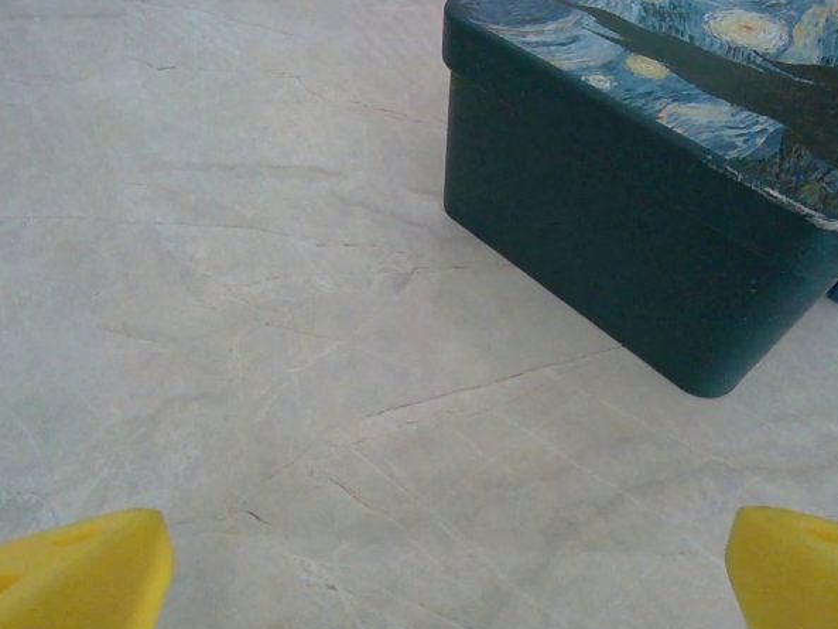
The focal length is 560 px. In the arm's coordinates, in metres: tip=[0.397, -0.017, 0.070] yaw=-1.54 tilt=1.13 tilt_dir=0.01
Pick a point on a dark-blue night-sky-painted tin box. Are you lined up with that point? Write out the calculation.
Dark-blue night-sky-painted tin box: pixel (680, 154)
Spot straight below the gripper: (435, 609)
Offset right in the picture ~ 0.052 m
Offset up in the picture ~ 0.078 m
Picture right, in the arm's axes = (cos(yaw), sin(yaw)) = (cos(-1.54), sin(-1.54)) = (0.031, -1.000)
Picture up, in the arm's axes = (-sin(yaw), cos(yaw)) = (1.000, 0.031)
Move = offset right * picture right + offset up * picture up = 0.052 * (0.031, -1.000) + 0.078 * (1.000, 0.031) = (0.080, -0.050) m
Target = tip + move = (0.397, -0.017) + (0.080, -0.050) = (0.477, -0.067) m
Distance to move = sqrt(0.080**2 + (-0.050)**2) = 0.094 m
Lined up (within 0.02 m)? 0.094 >= 0.02, so no
